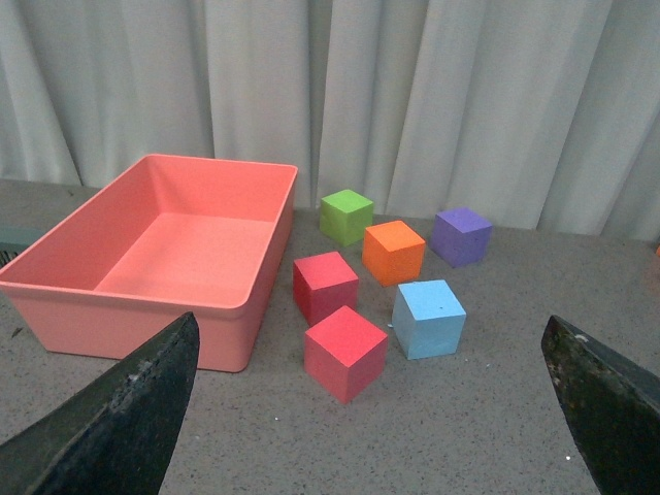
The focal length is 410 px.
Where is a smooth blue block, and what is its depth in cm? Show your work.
Position in the image: (427, 315)
Edge pixels: (424, 282), (434, 356)
Size in the image = sqrt((434 - 424)**2 + (356 - 282)**2) = 75 px
Actual size ~ 8.4 cm
Depth = focal length * actual size / size in the image = 410 * 8.4 / 75 = 45.9 cm
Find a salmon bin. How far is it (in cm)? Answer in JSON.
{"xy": [184, 234], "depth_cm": 63.9}
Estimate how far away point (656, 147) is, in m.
0.638
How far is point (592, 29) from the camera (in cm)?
53.8
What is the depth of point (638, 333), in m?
0.513
